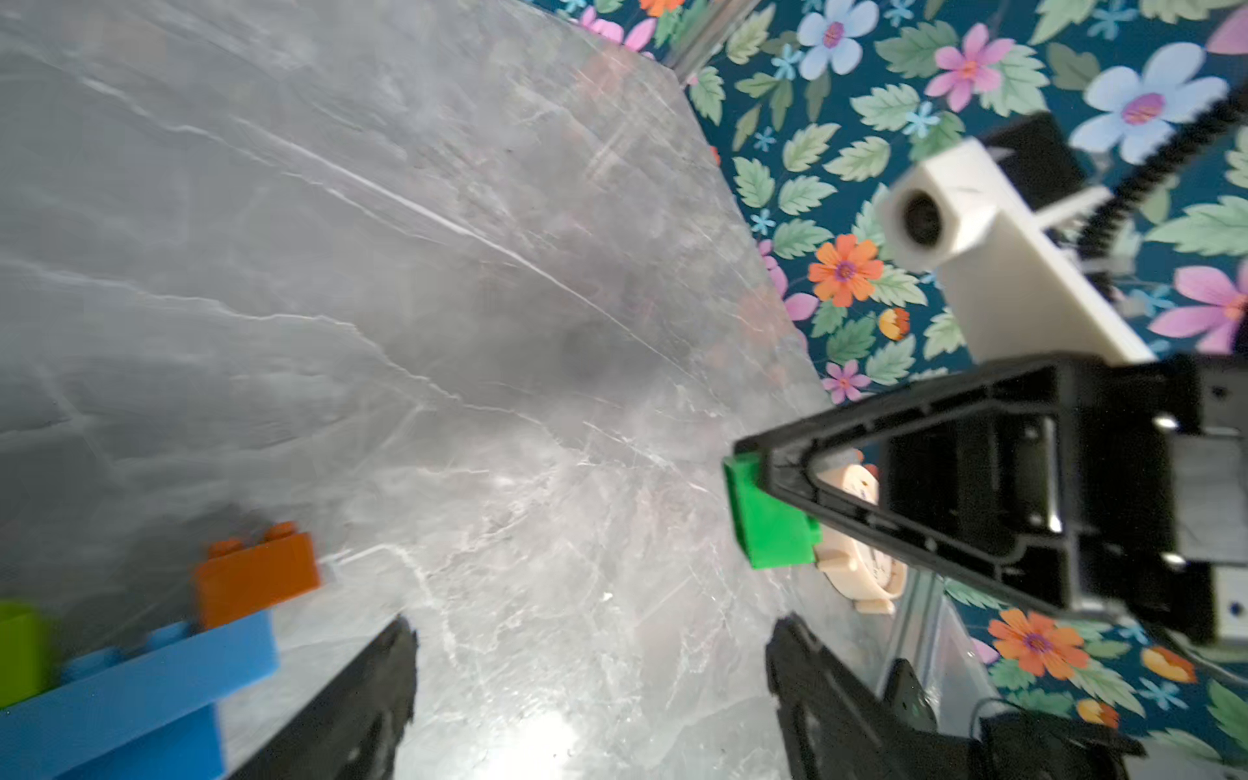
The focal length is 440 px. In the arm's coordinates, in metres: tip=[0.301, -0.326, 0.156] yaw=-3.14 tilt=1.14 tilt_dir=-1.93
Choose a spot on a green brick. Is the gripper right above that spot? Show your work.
Green brick: pixel (777, 534)
Where the gripper would land: (405, 658)
Offset right in the picture ≈ 0.058 m
Offset up in the picture ≈ 0.028 m
Picture right, in the arm's axes = (cos(yaw), sin(yaw)) = (cos(-3.14), sin(-3.14)) = (-1.000, -0.002)
Picture up, in the arm's axes = (-sin(yaw), cos(yaw)) = (0.002, -1.000)
Move = offset right * picture right + offset up * picture up = 0.058 * (-1.000, -0.002) + 0.028 * (0.002, -1.000) = (-0.058, -0.028) m
New position = tip + move = (0.301, -0.326) + (-0.058, -0.028) = (0.243, -0.354) m
Length of the move = sqrt((-0.058)^2 + (-0.028)^2) = 0.064 m
Lined up (within 0.02 m)? 0.064 >= 0.02, so no
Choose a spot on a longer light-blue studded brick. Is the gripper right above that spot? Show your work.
Longer light-blue studded brick: pixel (97, 713)
Where the gripper would land: (405, 658)
Offset right in the picture ≈ -0.086 m
Offset up in the picture ≈ -0.015 m
Picture right, in the arm's axes = (cos(yaw), sin(yaw)) = (cos(-3.14), sin(-3.14)) = (-1.000, -0.002)
Picture up, in the arm's axes = (-sin(yaw), cos(yaw)) = (0.002, -1.000)
Move = offset right * picture right + offset up * picture up = -0.086 * (-1.000, -0.002) + (-0.015) * (0.002, -1.000) = (0.086, 0.015) m
New position = tip + move = (0.301, -0.326) + (0.086, 0.015) = (0.387, -0.311) m
Length of the move = sqrt(0.086^2 + 0.015^2) = 0.087 m
Lined up (within 0.02 m)? 0.087 >= 0.02, so no
